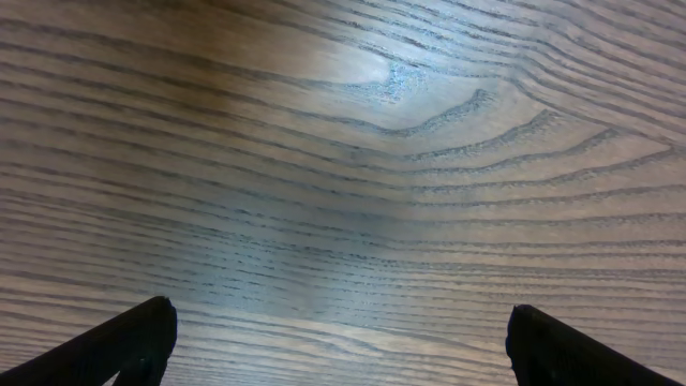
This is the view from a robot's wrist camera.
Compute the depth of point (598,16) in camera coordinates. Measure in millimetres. 130
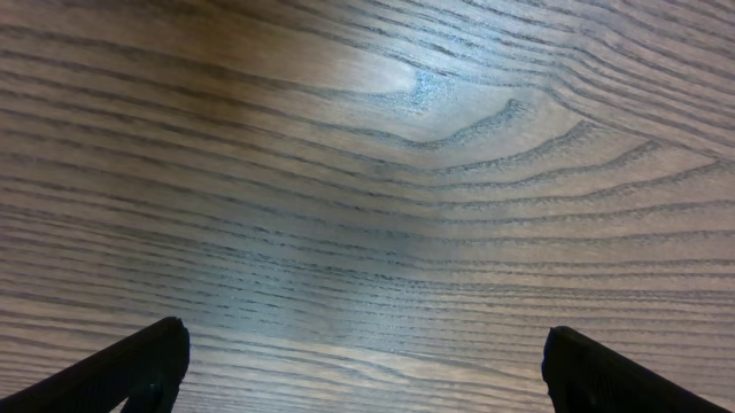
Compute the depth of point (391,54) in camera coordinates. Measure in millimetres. 127
